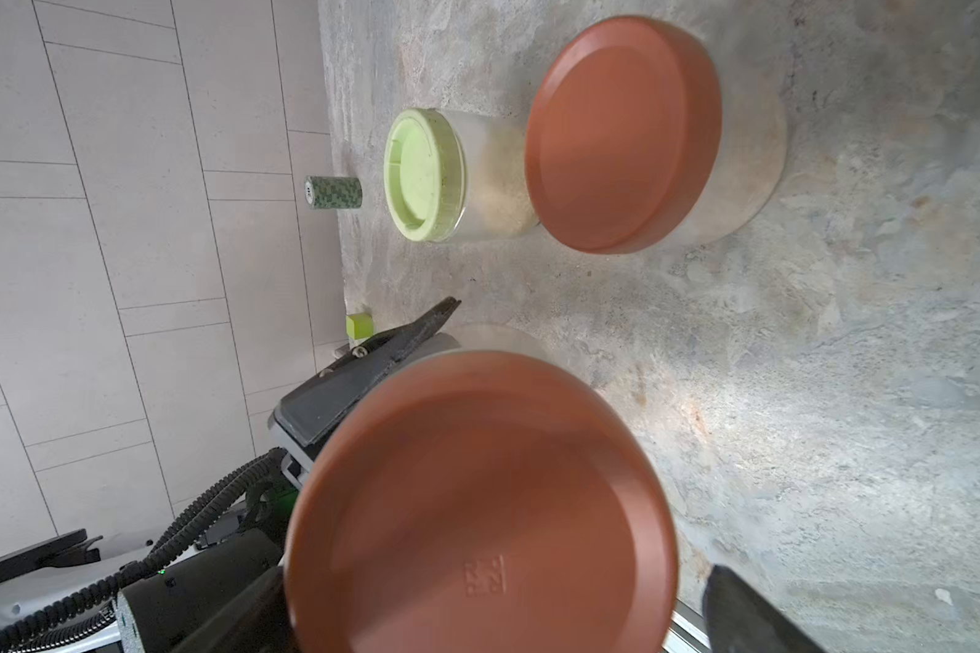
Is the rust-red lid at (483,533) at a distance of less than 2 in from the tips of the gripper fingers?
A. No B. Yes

B

